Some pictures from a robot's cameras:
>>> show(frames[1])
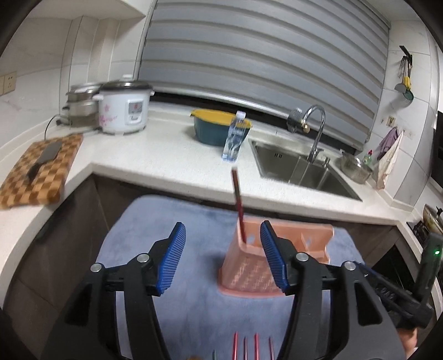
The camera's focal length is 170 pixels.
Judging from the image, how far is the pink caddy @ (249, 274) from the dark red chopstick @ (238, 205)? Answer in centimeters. 11.0
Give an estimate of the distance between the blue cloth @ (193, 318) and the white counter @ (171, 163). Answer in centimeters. 43.0
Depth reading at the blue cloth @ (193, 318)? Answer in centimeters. 20.8
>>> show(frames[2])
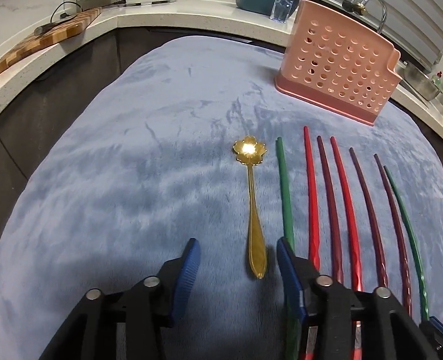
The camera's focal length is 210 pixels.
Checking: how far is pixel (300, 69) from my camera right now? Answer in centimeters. 23.7
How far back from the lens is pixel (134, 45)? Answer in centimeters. 46.4
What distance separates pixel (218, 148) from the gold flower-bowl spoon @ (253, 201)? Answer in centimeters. 5.7
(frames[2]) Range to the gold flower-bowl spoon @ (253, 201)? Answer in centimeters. 14.8
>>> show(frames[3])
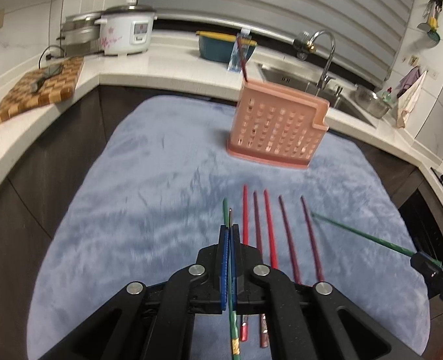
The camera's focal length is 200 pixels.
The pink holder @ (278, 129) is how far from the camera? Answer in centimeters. 34.7
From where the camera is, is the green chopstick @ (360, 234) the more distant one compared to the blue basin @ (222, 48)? No.
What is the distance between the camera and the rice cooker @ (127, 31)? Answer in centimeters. 56.4
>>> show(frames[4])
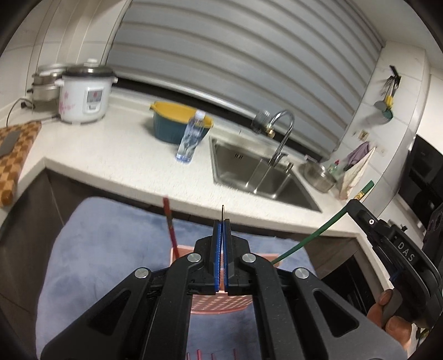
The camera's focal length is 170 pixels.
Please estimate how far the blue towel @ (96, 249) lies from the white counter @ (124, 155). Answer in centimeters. 30.2
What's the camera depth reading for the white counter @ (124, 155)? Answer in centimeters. 46.4
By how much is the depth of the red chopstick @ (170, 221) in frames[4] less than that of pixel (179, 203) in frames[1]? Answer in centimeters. 25.7
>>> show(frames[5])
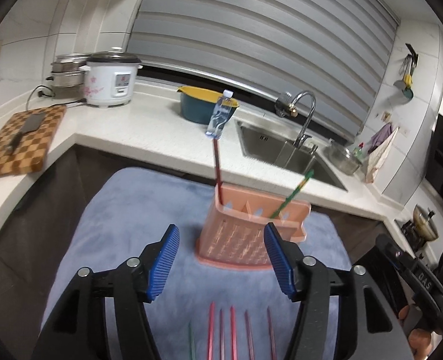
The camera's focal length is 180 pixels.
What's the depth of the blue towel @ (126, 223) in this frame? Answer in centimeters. 32.1
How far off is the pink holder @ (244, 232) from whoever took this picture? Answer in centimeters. 26.4
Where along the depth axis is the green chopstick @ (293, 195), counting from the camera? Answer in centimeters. 30.3
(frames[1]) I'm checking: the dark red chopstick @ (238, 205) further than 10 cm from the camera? Yes.
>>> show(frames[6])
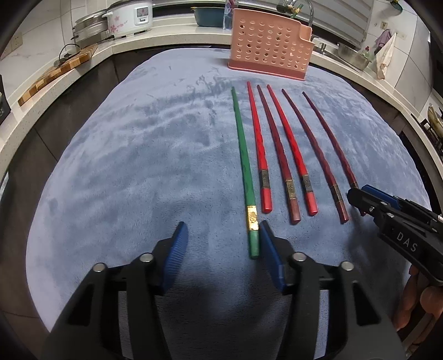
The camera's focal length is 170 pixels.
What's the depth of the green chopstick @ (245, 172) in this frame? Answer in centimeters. 14.8
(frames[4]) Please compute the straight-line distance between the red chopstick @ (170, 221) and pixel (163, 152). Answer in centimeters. 43.3
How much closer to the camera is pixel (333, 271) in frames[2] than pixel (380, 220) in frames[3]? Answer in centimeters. 20.5
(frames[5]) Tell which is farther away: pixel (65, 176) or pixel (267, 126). pixel (267, 126)
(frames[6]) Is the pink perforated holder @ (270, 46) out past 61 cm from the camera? No.
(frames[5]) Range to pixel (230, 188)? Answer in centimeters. 29.3
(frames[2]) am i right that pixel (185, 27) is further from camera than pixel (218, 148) Yes.
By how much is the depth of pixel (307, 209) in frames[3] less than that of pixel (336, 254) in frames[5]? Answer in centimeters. 10.0
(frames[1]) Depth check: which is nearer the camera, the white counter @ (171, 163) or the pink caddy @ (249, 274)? pink caddy
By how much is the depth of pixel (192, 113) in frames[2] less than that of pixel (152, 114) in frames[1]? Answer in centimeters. 68.9
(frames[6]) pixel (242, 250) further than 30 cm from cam No.
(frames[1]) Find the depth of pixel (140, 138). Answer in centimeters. 62.4
